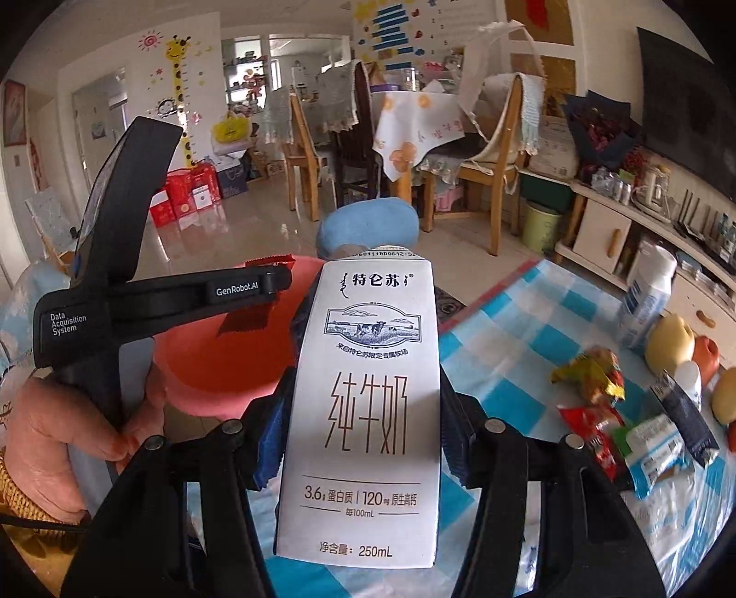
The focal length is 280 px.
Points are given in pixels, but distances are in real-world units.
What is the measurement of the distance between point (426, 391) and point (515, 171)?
1.532 meters

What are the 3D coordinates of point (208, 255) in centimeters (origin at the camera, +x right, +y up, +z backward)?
(-95.3, 27.3, -153.2)

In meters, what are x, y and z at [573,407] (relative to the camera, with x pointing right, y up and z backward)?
(0.197, -0.101, -0.196)

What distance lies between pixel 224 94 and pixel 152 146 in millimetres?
3394

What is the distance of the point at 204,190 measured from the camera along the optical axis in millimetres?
2315

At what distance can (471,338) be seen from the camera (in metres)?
0.282

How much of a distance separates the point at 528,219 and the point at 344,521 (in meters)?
1.585

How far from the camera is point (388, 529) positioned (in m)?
0.063

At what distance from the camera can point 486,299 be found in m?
0.333

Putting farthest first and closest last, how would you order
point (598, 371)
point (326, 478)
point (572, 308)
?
point (572, 308)
point (598, 371)
point (326, 478)

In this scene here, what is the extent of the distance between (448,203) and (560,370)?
164.1 cm

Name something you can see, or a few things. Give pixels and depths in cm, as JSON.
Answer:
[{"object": "cream cabinet", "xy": [598, 229], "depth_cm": 91.9}, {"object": "draped dining table", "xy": [414, 123], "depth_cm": 103.7}]

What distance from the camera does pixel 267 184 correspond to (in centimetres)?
279.4

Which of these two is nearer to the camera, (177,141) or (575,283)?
(177,141)

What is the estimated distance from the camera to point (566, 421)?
17.9cm

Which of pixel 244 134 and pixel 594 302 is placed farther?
pixel 244 134

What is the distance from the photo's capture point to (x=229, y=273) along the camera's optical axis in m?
0.111

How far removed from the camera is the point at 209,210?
90.92 inches
